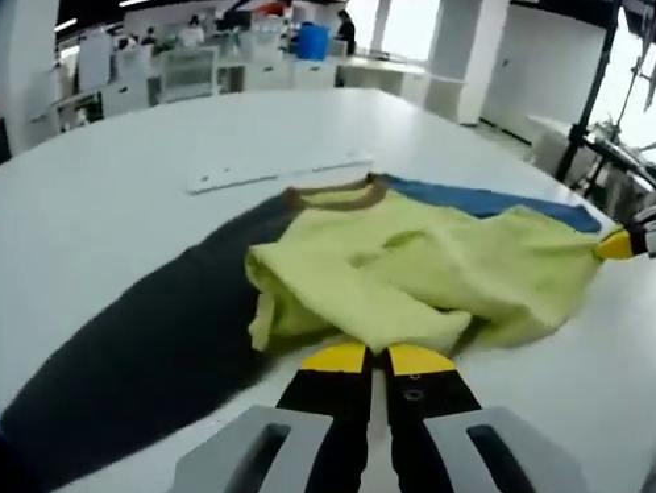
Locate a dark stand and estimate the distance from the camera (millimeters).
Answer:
(596, 86), 403 millimeters

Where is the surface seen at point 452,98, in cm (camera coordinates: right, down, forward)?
(165.4, -204.6, 317.6)

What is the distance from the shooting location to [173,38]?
147.79 inches

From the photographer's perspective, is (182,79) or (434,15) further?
(434,15)

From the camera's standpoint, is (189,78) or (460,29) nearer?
(189,78)

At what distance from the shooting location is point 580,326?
0.629 feet

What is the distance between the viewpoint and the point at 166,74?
148.4 centimetres

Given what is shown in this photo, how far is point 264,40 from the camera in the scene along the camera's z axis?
1.69 meters

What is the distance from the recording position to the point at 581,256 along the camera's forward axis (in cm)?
20.4

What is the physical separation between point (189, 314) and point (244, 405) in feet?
0.28

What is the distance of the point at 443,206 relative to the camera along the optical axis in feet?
1.08

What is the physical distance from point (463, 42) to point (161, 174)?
413.0 cm

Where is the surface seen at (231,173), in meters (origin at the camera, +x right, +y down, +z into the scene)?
(-0.139, -0.099, 0.368)

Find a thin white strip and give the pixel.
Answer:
(279, 170)

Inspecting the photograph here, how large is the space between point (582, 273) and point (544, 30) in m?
4.81

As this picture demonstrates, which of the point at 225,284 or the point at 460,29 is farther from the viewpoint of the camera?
the point at 460,29

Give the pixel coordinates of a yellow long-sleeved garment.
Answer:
[419,264]

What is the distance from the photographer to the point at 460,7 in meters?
2.49

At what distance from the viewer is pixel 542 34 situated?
2.33 m

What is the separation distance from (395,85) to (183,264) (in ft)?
9.39

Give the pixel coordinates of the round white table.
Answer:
[115, 191]
